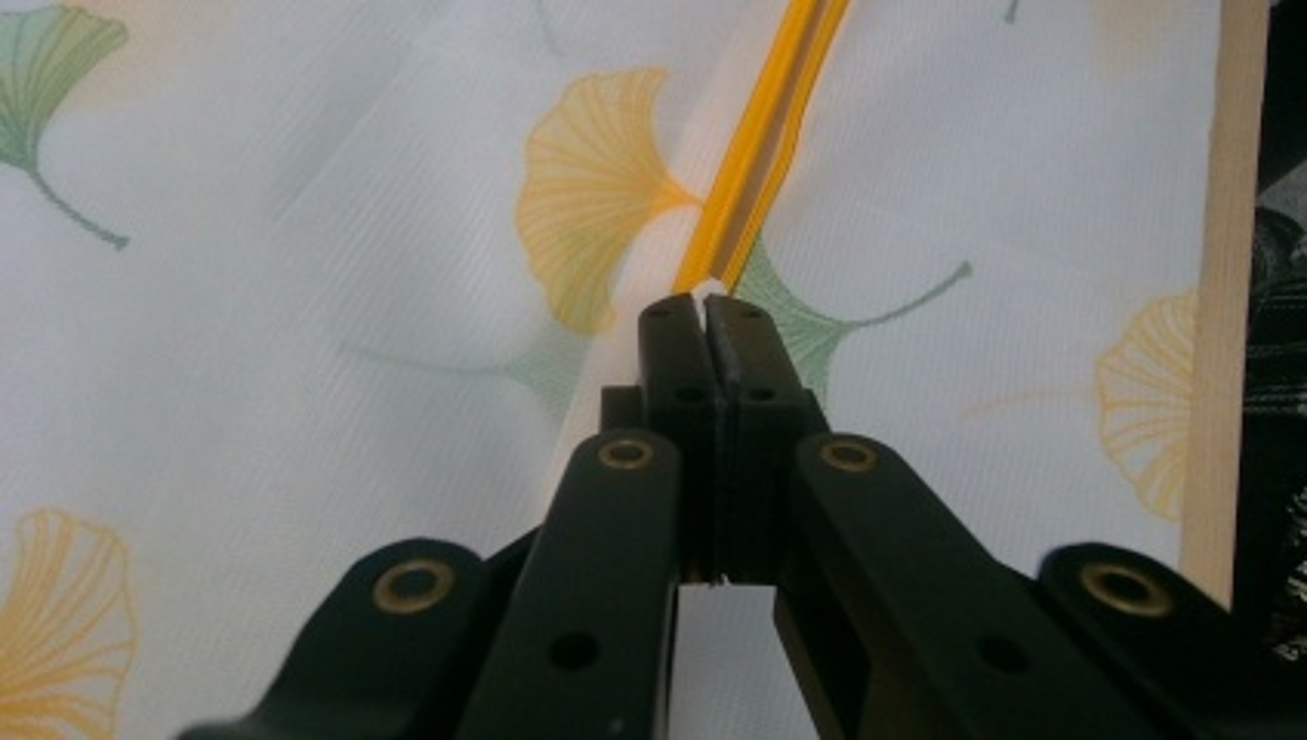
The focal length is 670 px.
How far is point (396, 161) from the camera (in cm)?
13.1
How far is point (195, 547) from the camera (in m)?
0.107
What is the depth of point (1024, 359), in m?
0.135
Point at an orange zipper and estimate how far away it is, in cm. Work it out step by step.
Pixel: (756, 140)
Endpoints: (735, 135), (789, 158)
Size in pixels = √((789 − 735)² + (158 − 135)²) = 59 px
True size ≈ 1.3 cm
Depth = focal length × true size ÷ size in pixels = 670 × 1.3 ÷ 59 = 14.8 cm
